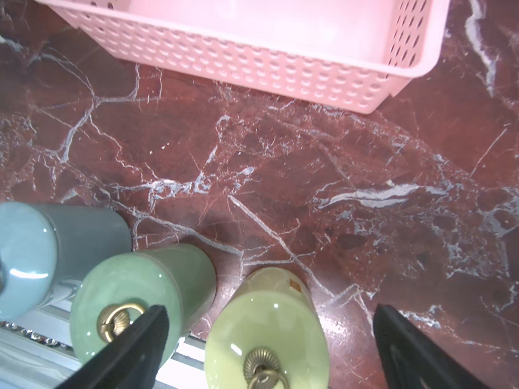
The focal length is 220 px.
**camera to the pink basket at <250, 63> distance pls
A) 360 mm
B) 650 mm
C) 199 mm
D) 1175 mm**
C) 199 mm

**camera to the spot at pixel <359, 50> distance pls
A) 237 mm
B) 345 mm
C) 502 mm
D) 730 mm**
A) 237 mm

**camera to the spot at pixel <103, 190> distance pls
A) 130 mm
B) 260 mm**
B) 260 mm

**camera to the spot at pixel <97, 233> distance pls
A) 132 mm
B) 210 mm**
B) 210 mm

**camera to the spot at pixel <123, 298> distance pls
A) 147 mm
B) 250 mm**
A) 147 mm

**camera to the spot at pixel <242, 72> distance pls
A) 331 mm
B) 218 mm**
B) 218 mm

